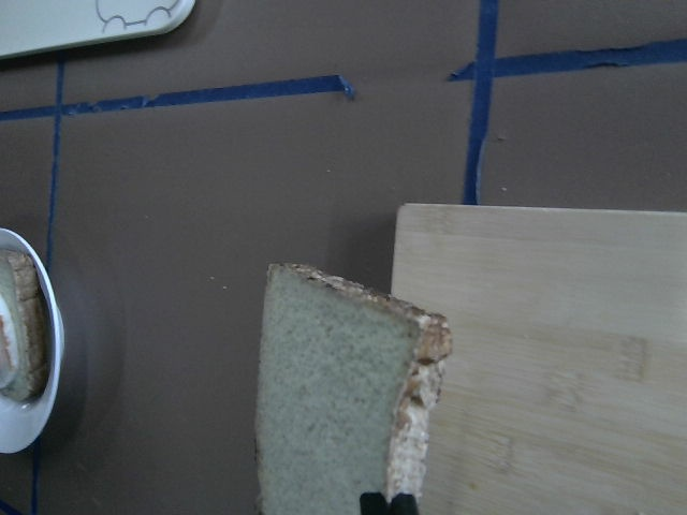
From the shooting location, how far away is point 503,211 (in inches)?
9.68

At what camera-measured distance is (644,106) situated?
0.229 meters

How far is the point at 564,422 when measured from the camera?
0.230 meters

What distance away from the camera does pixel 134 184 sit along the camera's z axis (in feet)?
1.337

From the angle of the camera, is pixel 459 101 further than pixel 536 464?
Yes

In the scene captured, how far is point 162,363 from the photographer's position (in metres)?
0.386

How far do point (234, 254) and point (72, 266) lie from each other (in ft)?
0.633

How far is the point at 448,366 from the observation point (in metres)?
0.257

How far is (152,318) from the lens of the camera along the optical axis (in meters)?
0.393

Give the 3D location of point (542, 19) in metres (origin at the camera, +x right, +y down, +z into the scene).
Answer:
(0.100, -0.120, 0.252)

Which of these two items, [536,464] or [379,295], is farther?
[536,464]

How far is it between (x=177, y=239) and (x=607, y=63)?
11.91 inches

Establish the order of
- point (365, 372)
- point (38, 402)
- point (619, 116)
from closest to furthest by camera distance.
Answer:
point (365, 372), point (619, 116), point (38, 402)

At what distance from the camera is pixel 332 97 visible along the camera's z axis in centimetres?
31.4

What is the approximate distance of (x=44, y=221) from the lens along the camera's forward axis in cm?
47.2

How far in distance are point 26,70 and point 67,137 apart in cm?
10.6

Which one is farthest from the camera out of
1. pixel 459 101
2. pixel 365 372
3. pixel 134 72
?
pixel 134 72

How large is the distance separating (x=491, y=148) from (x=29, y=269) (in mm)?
384

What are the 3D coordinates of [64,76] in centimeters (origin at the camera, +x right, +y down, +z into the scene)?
(-26.0, -16.7, 46.0)

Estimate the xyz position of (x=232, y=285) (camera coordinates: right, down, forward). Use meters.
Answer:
(-0.080, 0.021, 0.353)

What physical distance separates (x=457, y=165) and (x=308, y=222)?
0.102m

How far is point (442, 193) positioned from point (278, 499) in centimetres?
17.6

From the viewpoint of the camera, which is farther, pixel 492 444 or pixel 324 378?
pixel 492 444
